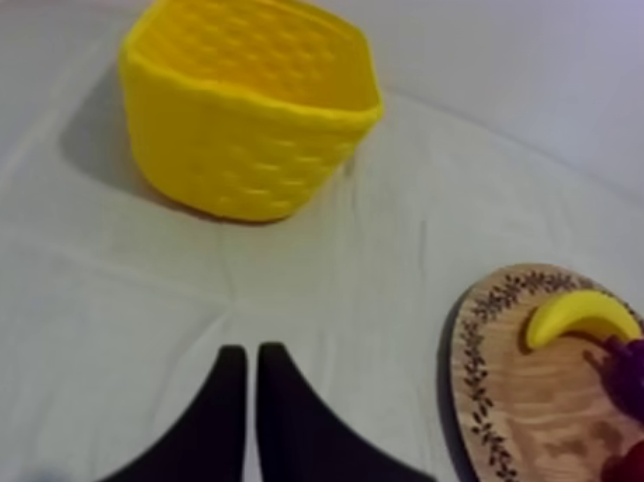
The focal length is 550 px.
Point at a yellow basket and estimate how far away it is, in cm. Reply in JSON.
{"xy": [252, 100], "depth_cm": 32.9}
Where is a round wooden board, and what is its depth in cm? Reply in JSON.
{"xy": [544, 426], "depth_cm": 34.6}
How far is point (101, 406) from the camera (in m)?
0.298
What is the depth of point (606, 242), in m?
0.562
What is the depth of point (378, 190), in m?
0.521
